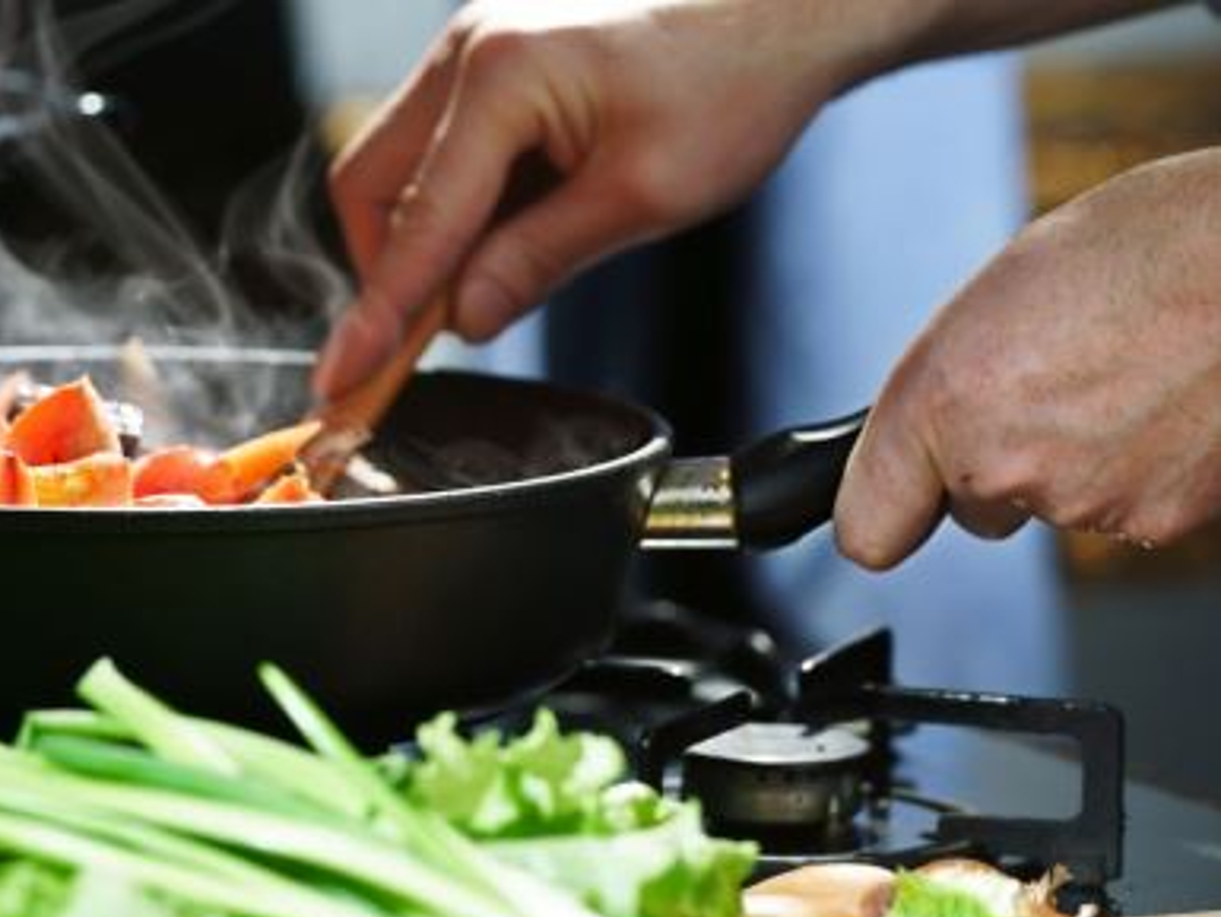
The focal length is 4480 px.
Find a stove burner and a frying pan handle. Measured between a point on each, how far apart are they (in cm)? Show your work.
Stove burner: at (832, 753), depth ≈ 121.8 cm
Frying pan handle: at (791, 480), depth ≈ 121.1 cm
Gap across the image ≈ 7.5 cm
Depth gap = 121.8 - 121.1 = 0.7 cm
Total distance = √(gap across the image² + depth gap²) = √(7.5² + 0.7²) = 7.5 cm
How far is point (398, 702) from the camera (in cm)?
112.5
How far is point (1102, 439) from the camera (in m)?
1.198
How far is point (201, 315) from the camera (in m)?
1.519
